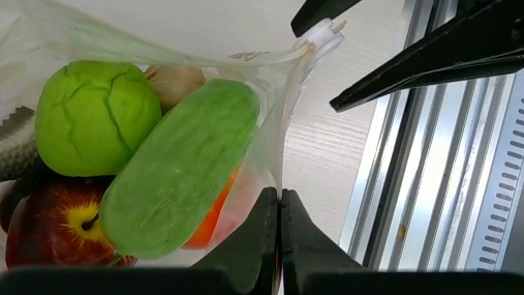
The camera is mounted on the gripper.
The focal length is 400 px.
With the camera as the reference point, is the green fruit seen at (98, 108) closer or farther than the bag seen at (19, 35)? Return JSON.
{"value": "closer"}
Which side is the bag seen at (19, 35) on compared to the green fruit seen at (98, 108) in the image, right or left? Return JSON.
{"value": "left"}
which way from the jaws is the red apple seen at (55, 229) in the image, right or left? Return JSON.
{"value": "left"}
